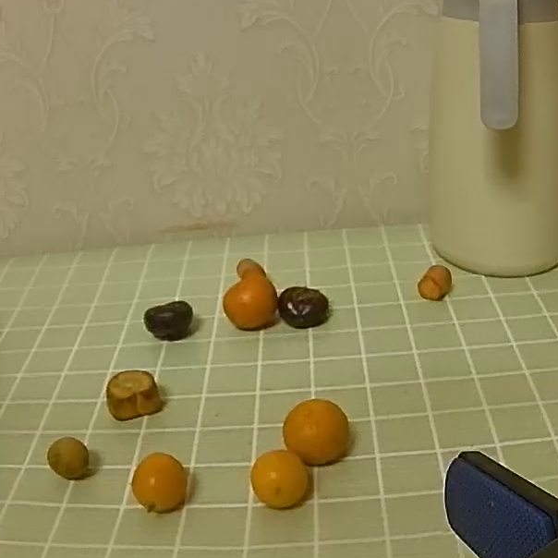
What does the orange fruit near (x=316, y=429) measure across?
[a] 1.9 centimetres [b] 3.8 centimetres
b
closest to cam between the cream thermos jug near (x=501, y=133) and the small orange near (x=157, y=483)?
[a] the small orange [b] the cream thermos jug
a
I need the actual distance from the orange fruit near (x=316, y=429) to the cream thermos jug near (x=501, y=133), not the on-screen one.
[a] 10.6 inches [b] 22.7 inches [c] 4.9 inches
a
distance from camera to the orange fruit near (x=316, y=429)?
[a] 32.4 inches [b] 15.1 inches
b
